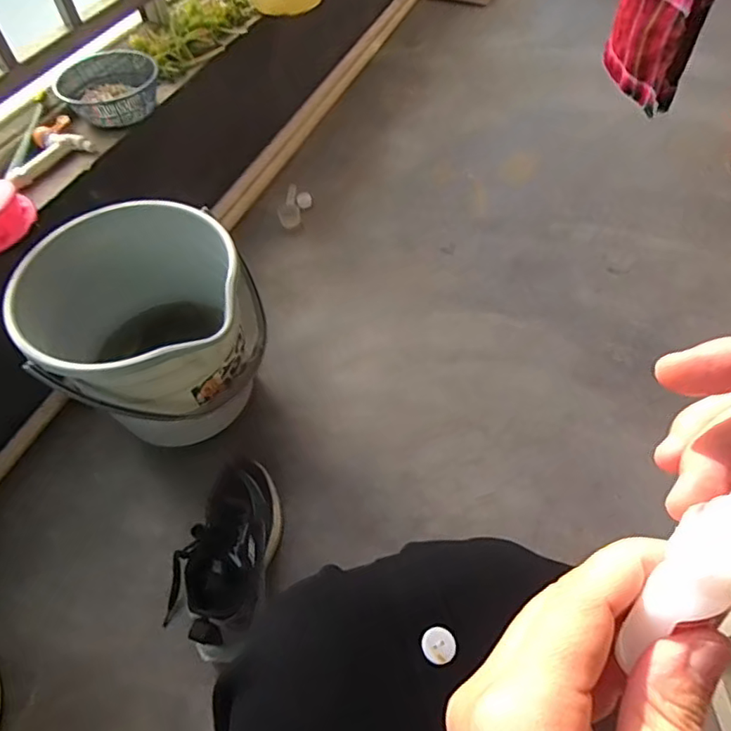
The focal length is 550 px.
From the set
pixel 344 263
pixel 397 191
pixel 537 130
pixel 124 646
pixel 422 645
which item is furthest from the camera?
pixel 537 130

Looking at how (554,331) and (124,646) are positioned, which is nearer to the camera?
(124,646)

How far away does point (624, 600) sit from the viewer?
160 millimetres

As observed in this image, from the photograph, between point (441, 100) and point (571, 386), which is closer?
point (571, 386)

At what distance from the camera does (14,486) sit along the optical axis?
33.25 inches

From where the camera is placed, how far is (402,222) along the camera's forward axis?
1.129 metres

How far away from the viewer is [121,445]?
0.904m

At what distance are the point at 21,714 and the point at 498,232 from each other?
106.0 cm

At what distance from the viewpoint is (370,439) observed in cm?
86.3

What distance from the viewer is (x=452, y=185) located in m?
1.191

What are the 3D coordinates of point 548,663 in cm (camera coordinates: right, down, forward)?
(4.9, 8.0, 14.8)

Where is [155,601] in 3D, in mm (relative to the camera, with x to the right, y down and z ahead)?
(-282, 317, 740)

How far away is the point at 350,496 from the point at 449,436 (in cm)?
17.6

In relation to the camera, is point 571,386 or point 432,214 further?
point 432,214

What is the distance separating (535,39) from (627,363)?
1021mm

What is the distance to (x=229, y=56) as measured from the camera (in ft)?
3.467

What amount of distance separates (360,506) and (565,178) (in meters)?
0.876

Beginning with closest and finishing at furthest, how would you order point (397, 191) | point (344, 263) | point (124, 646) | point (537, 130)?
point (124, 646)
point (344, 263)
point (397, 191)
point (537, 130)

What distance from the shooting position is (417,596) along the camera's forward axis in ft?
1.141

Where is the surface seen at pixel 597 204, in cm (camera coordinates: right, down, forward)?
(49.3, -34.2, 116.9)

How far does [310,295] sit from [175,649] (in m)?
0.616

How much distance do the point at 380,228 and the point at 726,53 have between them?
102.0cm

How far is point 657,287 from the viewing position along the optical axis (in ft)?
3.372
